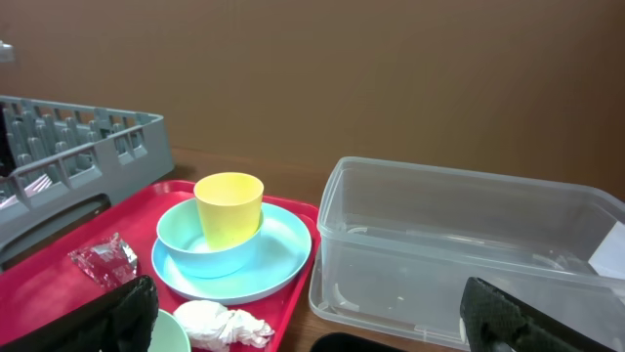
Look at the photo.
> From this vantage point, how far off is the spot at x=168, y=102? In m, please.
Approximately 0.676 meters
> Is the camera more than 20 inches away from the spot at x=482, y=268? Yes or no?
No
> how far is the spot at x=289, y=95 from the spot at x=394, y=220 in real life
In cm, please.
Approximately 30.8 centimeters
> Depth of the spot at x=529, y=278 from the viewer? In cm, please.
Approximately 24.3 centimeters
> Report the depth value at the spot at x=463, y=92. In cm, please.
Approximately 52.6 centimeters
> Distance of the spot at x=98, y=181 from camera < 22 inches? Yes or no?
Yes
